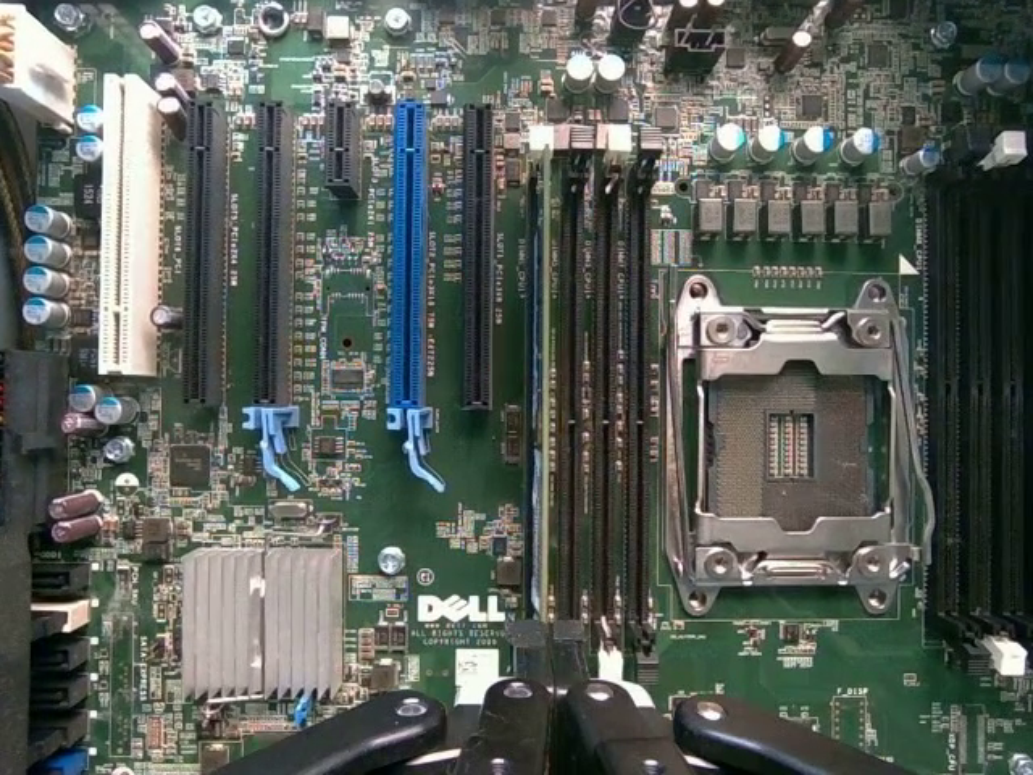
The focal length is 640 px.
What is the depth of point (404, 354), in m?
0.188
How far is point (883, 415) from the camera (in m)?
0.195
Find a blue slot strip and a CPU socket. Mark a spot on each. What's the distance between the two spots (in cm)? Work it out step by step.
Blue slot strip: at (410, 415), depth ≈ 18.4 cm
CPU socket: at (791, 443), depth ≈ 19.4 cm
Offset in the image plane ≈ 11.5 cm
Depth offset = 19.4 - 18.4 = 1.0 cm
Straight-line distance = √(offset in the image plane² + depth offset²) = √(11.5² + 1.0²) = 11.5 cm
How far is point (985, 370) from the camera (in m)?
0.195
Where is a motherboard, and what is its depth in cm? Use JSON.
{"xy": [449, 322], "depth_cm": 19.6}
